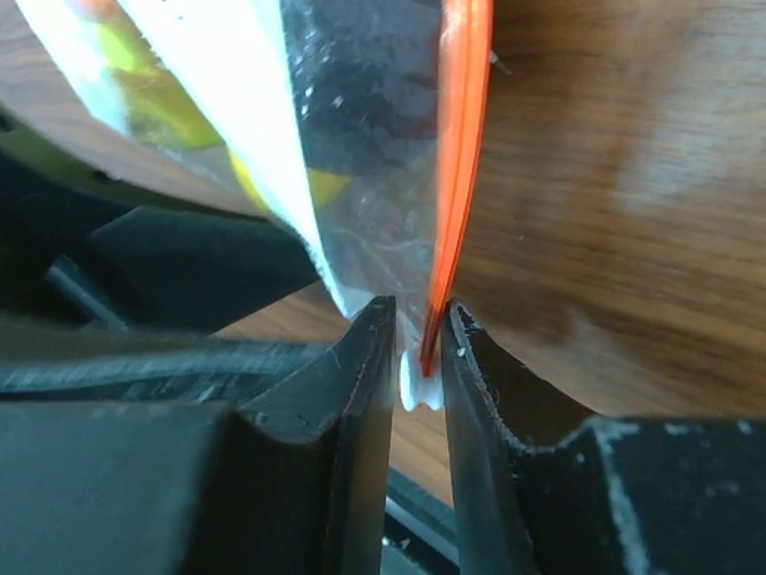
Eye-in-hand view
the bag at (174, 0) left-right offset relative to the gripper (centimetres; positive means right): -5
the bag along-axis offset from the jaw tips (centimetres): 4
